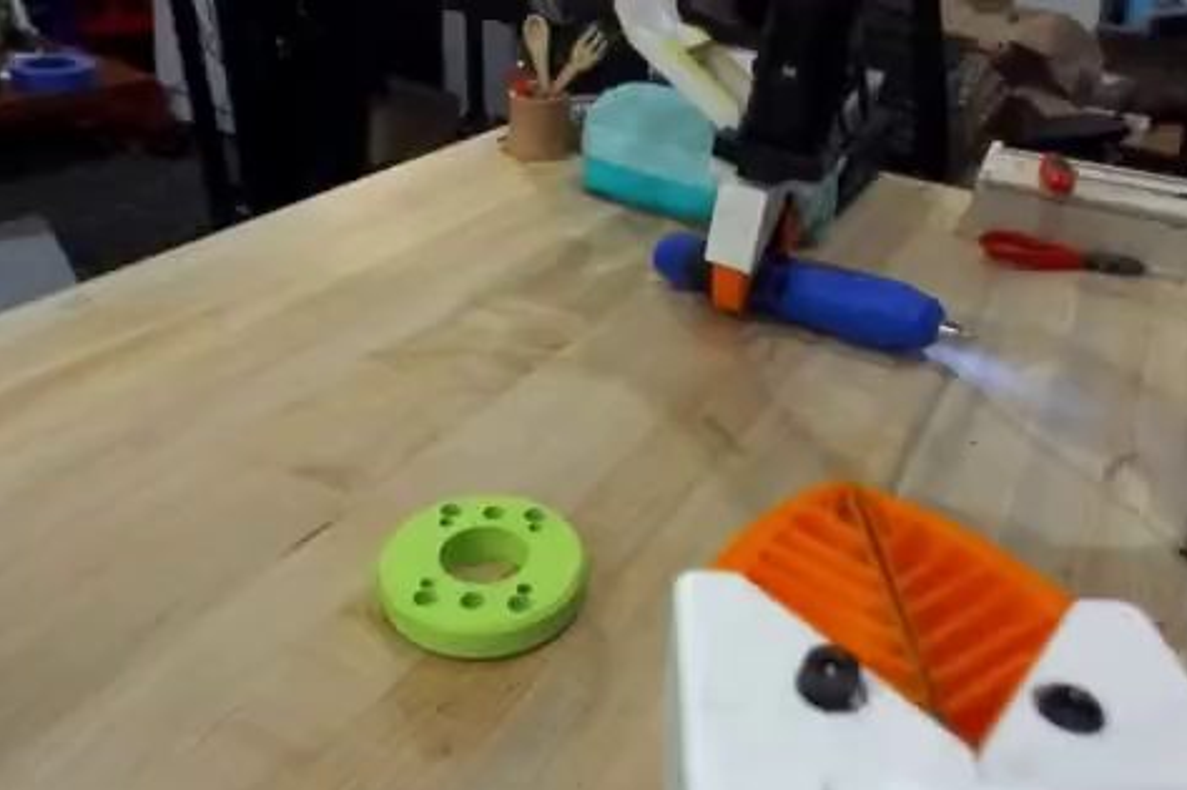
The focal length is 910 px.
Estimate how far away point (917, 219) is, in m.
0.78
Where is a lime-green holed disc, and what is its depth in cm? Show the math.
Location: (468, 613)
Edges: (377, 578), (583, 578)
Span in the image = 583 - 377 = 206 px
Real span: about 8.5 cm
Distance from the camera = focal length * real span / span in the image = 910 * 8.5 / 206 = 37.5 cm
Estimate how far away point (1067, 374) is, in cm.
58.4
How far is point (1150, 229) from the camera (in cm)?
72.0
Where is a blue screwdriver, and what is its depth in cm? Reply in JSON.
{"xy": [864, 309], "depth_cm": 57.6}
